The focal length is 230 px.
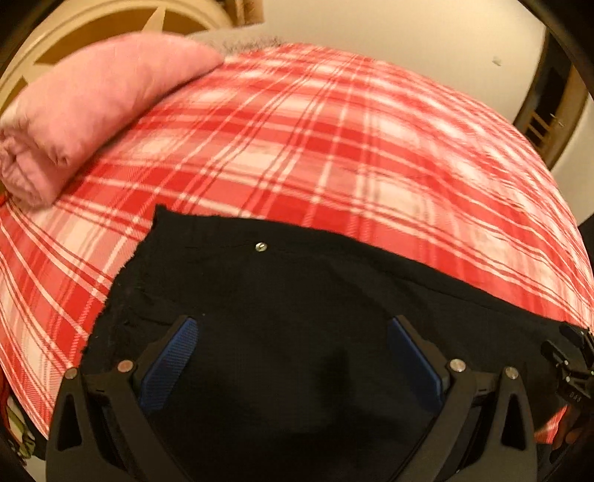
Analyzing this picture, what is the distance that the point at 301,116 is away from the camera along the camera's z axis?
0.983ft

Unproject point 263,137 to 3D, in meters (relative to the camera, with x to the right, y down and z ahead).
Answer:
(-0.035, -0.148, 0.264)

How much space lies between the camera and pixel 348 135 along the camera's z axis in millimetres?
278

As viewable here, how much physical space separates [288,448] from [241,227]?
16.3 cm

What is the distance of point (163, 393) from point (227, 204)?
0.171 metres

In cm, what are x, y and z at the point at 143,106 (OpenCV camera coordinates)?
(-27.2, -27.1, 29.0)

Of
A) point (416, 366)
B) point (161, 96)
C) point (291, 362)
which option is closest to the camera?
point (416, 366)

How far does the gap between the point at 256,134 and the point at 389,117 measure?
247mm

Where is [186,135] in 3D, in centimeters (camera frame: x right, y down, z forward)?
(-14.8, -16.8, 26.7)

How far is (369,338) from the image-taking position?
0.459 ft

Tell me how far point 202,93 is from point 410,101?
18.97 inches

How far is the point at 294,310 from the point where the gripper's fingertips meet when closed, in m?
0.015

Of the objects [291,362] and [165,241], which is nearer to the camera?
[291,362]

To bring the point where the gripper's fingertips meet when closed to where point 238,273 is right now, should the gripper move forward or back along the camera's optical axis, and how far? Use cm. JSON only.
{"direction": "forward", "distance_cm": 2.4}

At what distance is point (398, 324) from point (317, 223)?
4.85 inches

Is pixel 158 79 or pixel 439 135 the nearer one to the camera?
pixel 158 79

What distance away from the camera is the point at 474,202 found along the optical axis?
24.3 cm

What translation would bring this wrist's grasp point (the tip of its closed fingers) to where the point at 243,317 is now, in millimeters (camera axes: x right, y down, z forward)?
(-29, 6, 7)

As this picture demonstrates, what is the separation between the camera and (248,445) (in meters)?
0.096

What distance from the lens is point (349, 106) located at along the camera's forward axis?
13.05 inches

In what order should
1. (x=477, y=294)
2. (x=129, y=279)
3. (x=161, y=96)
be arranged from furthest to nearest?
(x=161, y=96) > (x=477, y=294) > (x=129, y=279)

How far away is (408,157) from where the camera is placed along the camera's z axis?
0.267 meters

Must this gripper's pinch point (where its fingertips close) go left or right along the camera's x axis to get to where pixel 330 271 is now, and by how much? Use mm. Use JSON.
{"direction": "right", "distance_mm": 29}

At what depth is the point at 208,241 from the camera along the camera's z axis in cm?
16.8

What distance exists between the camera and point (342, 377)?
125 mm

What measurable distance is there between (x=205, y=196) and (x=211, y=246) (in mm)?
70

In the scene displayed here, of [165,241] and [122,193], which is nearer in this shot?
[165,241]
